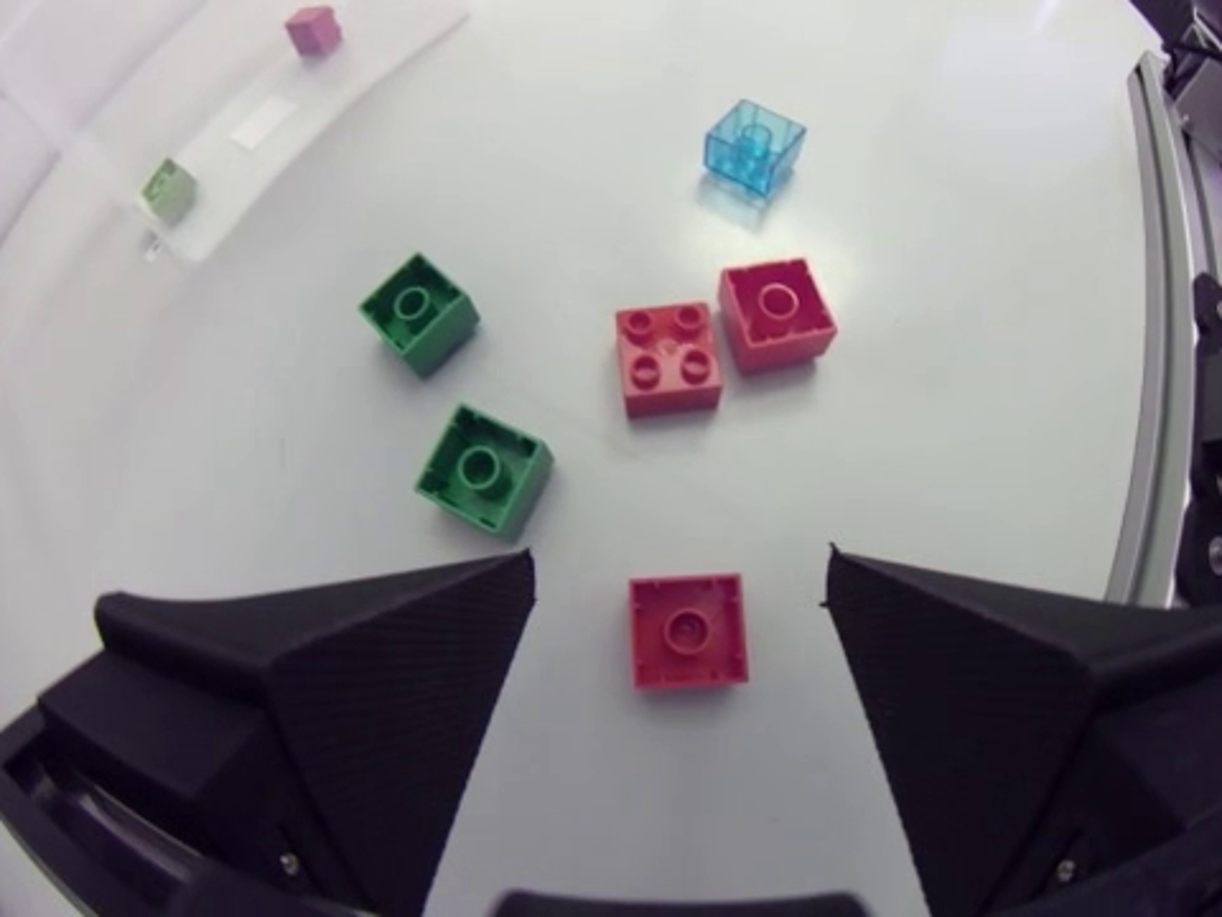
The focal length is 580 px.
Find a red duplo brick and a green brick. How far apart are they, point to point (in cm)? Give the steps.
Red duplo brick: pixel (670, 380), depth ≈ 18.2 cm
Green brick: pixel (490, 462), depth ≈ 17.3 cm
Offset in the image plane ≈ 6.2 cm
Depth offset = 18.2 - 17.3 = 0.9 cm
Straight-line distance = √(offset in the image plane² + depth offset²) = √(6.2² + 0.9²) = 6.3 cm
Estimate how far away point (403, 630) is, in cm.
6.4
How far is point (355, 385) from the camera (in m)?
0.197
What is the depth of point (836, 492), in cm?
18.9
